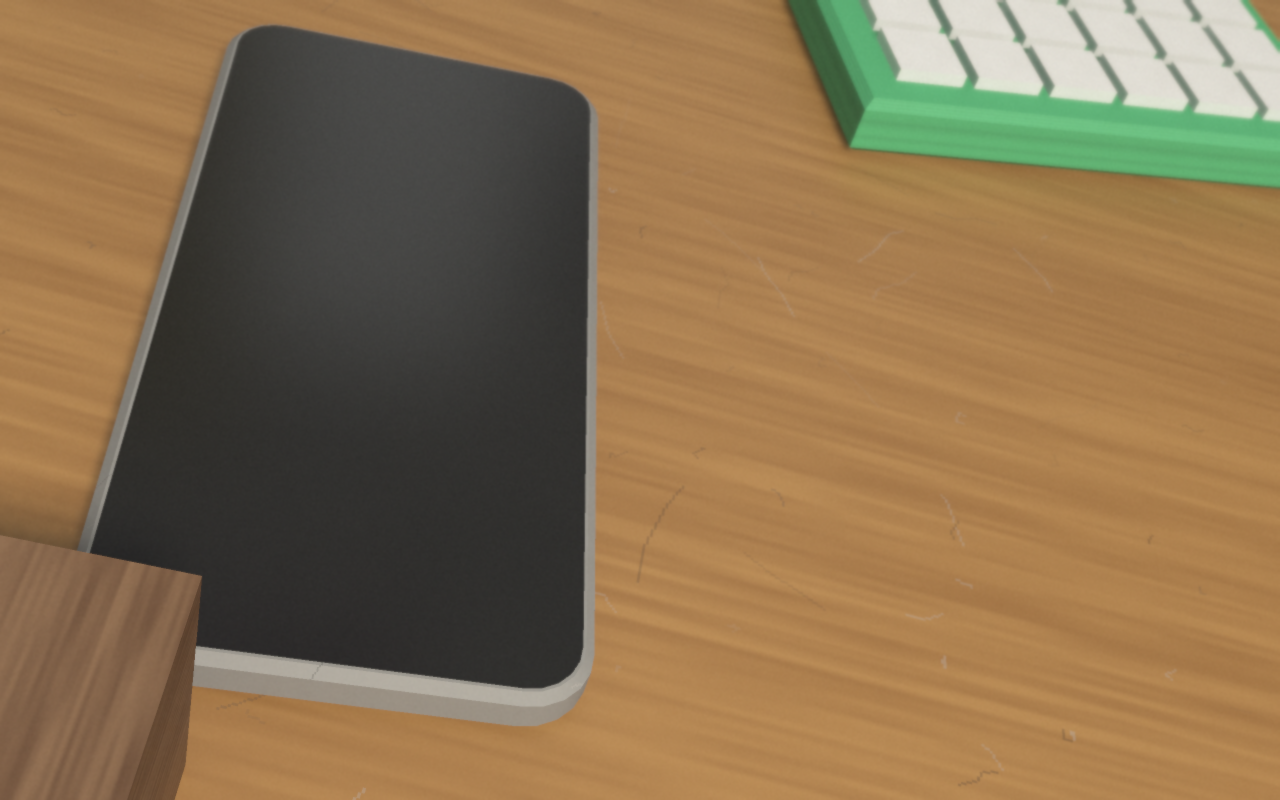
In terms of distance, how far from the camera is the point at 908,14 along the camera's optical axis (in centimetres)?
36.8

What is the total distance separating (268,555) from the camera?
0.758ft

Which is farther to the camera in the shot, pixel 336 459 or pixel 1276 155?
pixel 1276 155

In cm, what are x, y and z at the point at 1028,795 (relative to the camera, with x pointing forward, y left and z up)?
(24.5, -5.9, -6.0)

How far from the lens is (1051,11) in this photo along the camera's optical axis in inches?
15.20

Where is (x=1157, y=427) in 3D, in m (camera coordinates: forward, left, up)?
(0.314, -0.100, -0.005)

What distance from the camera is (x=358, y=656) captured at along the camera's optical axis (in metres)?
0.22

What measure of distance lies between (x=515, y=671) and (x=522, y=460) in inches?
1.58

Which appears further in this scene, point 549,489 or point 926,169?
point 926,169

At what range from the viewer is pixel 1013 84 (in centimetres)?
35.9

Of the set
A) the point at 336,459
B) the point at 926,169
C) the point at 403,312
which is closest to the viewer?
the point at 336,459

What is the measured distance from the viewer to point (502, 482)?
0.25 m

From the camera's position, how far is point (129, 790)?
16.6 centimetres

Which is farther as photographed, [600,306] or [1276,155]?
[1276,155]

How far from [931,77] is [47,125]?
18.3 centimetres

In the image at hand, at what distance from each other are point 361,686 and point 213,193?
0.338 feet

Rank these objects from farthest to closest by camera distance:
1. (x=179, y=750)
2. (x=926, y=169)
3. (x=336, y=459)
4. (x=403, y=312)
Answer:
(x=926, y=169) > (x=403, y=312) > (x=336, y=459) > (x=179, y=750)

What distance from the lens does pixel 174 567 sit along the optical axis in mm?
226

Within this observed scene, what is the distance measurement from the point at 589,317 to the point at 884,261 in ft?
0.25

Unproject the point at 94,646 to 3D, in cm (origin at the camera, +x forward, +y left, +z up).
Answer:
(17.7, 6.0, -2.7)

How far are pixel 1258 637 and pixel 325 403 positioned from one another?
164mm

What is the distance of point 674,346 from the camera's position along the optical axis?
29.6 centimetres

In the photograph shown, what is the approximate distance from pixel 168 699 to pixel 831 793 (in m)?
0.10
